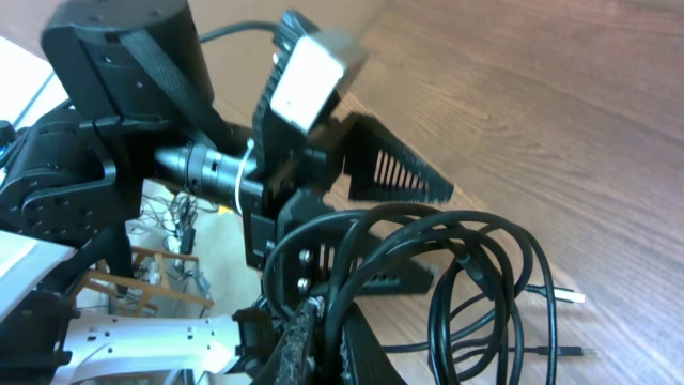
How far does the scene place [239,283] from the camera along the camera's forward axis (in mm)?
2116

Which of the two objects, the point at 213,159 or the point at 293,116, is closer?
the point at 293,116

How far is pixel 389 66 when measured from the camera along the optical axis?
0.80m

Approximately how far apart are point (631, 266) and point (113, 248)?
2.14m

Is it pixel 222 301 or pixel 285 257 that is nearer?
pixel 285 257

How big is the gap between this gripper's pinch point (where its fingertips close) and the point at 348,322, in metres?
0.02

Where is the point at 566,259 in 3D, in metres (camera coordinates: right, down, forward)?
(0.290, 0.087, 0.437)

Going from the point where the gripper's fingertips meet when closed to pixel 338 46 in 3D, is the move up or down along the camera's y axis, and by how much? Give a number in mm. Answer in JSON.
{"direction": "up", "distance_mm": 102}

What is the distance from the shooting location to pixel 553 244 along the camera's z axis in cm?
45.3

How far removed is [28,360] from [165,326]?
128 mm

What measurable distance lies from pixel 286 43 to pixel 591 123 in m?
0.51

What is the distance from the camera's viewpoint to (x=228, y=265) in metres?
2.27

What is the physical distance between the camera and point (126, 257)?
1921 mm

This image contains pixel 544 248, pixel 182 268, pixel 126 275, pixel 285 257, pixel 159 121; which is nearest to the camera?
pixel 285 257

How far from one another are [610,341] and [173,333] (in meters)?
0.51

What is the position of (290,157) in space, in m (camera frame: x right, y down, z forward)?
(-0.028, -0.019, 0.198)

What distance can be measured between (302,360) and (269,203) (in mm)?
126

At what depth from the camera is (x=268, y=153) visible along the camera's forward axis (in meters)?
0.19

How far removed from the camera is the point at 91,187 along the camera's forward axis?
0.658ft

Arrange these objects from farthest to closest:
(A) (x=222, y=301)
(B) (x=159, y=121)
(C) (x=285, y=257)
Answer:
(A) (x=222, y=301), (B) (x=159, y=121), (C) (x=285, y=257)

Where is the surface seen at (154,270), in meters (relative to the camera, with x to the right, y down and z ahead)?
(-1.206, 0.517, 2.253)

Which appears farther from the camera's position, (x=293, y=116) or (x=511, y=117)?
(x=511, y=117)

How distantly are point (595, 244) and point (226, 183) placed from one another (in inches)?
17.67

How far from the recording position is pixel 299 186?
20.9cm

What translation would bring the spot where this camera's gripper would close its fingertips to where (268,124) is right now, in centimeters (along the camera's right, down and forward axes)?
(-3.6, -6.9, 8.5)

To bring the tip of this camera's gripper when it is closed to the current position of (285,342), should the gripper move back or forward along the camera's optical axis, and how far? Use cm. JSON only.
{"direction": "back", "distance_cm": 2.6}

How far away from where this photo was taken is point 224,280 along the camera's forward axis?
2227 mm
